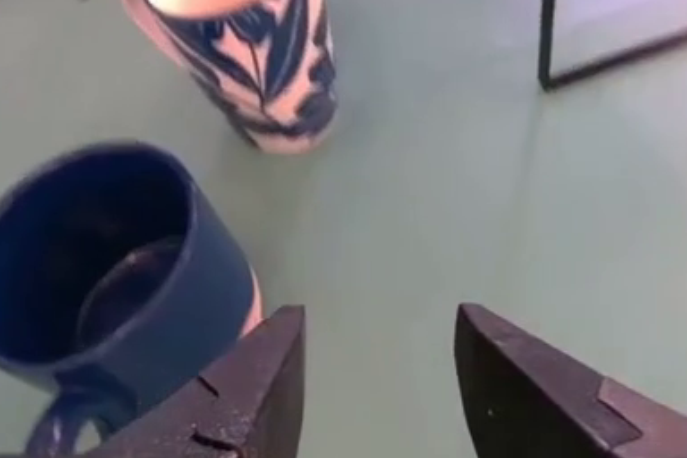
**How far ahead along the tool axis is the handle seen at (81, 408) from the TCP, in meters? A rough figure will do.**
About 0.08 meters

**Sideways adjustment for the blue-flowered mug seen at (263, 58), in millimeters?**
Left 48 millimeters

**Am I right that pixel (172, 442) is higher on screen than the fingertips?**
No

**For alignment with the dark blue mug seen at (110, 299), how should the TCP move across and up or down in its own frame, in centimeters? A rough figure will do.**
Left 13 centimeters and down 8 centimeters

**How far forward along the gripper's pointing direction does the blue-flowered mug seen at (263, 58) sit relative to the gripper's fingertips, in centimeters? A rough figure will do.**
About 19 centimeters

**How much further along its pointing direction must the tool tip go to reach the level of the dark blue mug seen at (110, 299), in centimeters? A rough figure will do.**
About 17 centimeters

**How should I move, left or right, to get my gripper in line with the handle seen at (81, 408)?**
Left

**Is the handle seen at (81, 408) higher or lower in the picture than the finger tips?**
Lower

